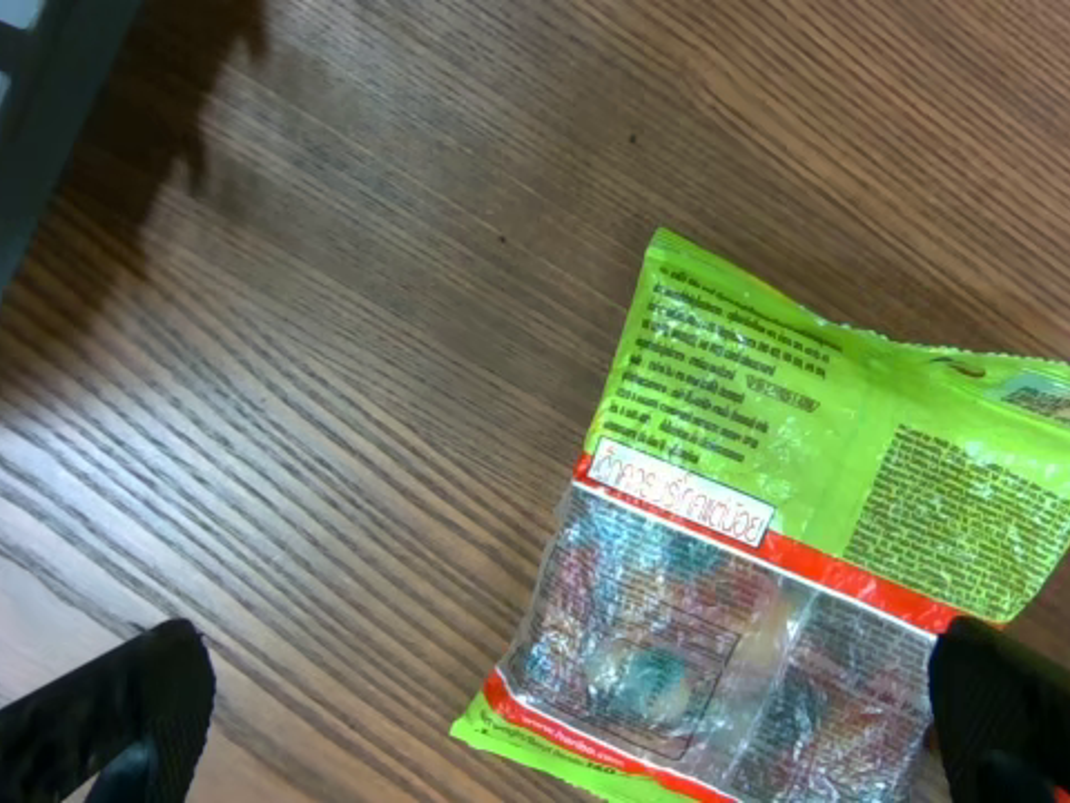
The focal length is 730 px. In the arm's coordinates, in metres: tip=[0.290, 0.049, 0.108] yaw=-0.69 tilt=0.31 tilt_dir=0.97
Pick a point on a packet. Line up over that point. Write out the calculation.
Packet: at (837, 487)
Where the gripper would land: (584, 471)
Error right in the image ≈ 0.065 m
Error up in the image ≈ -0.001 m
Image right, in the arm's axes = (cos(yaw), sin(yaw)) = (cos(-0.69), sin(-0.69)) = (0.771, -0.637)
Image up, in the arm's axes = (-sin(yaw), cos(yaw)) = (0.637, 0.771)
Move = error right · image right + error up · image up = 0.065 · (0.771, -0.637) + (-0.001) · (0.637, 0.771) = (0.049, -0.042) m
Goal = tip + move = (0.290, 0.049) + (0.049, -0.042) = (0.339, 0.007) m
Distance to move = √(0.049² + (-0.042)²) = 0.065 m
Lined up to begin with (within 0.02 m)? 0.065 ≥ 0.02, so no
